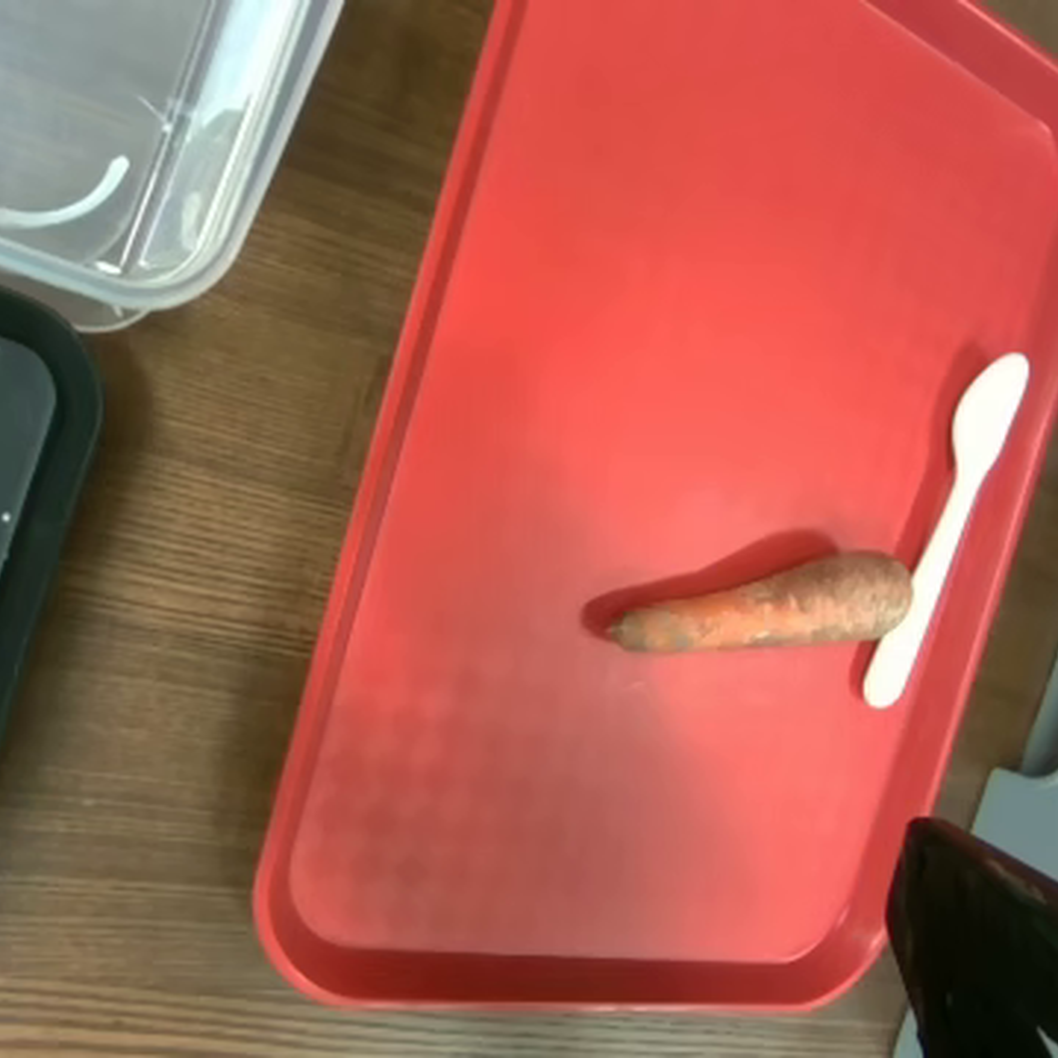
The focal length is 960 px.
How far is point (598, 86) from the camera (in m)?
0.32
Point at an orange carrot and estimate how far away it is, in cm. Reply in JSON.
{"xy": [836, 601], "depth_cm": 35.5}
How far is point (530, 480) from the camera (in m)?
0.33
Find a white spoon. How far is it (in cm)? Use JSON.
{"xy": [985, 409], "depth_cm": 39.5}
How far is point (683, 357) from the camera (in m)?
0.34
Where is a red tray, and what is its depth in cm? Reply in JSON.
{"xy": [777, 216], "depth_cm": 35.0}
